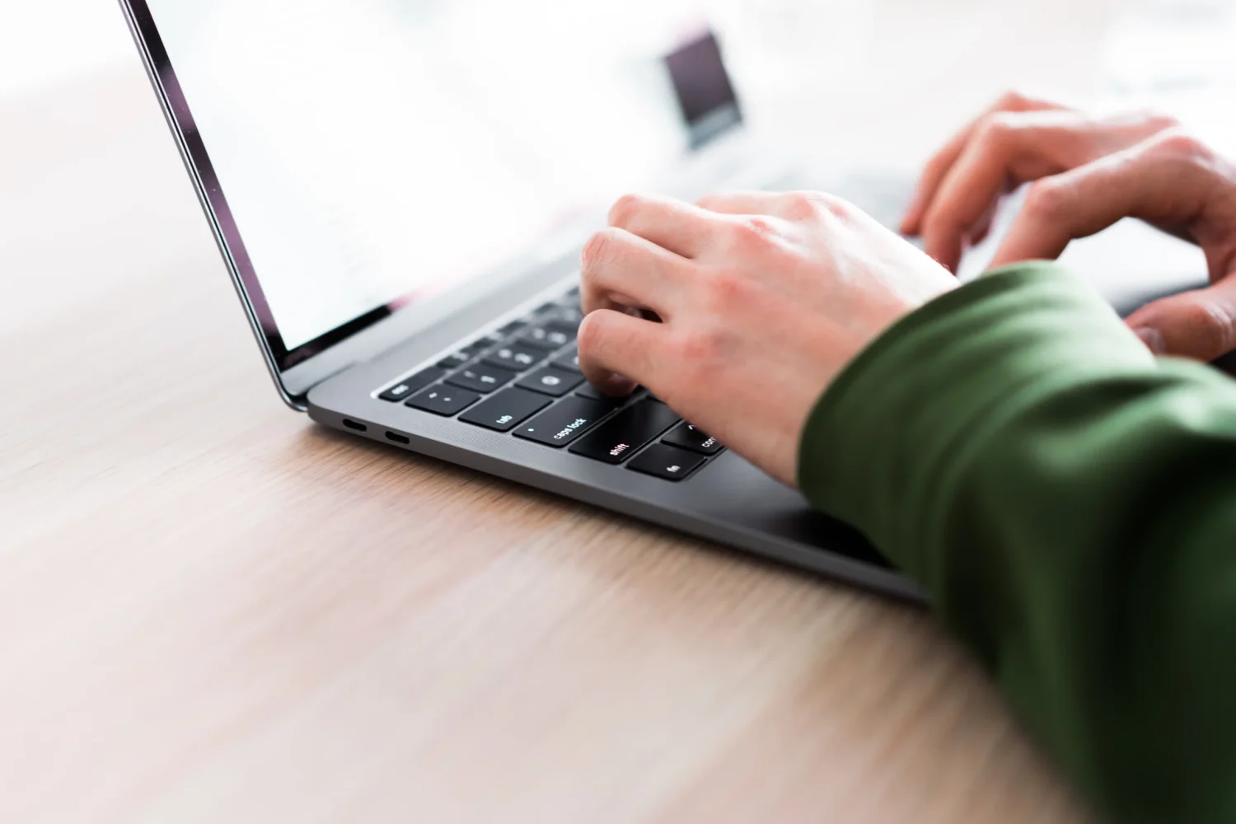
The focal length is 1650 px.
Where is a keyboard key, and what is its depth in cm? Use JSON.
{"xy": [625, 433], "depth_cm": 44.5}
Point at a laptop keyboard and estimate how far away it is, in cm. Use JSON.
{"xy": [554, 398], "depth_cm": 46.8}
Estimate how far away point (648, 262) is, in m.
0.454
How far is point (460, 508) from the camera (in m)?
0.436
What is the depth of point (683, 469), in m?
0.425
